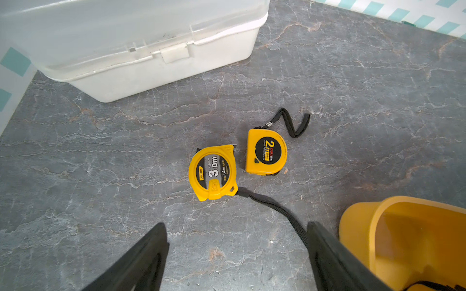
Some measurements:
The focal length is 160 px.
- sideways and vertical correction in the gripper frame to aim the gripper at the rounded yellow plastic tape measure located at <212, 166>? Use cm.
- left by 2.7 cm; down by 2.6 cm
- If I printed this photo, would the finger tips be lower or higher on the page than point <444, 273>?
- higher
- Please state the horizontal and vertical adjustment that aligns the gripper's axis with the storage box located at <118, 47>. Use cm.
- left by 12.0 cm; up by 9.3 cm
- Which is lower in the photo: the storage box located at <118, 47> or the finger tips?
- the finger tips
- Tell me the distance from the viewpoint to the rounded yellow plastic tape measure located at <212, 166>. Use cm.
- roughly 19.7 cm
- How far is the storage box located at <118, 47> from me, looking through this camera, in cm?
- roughly 16.6 cm
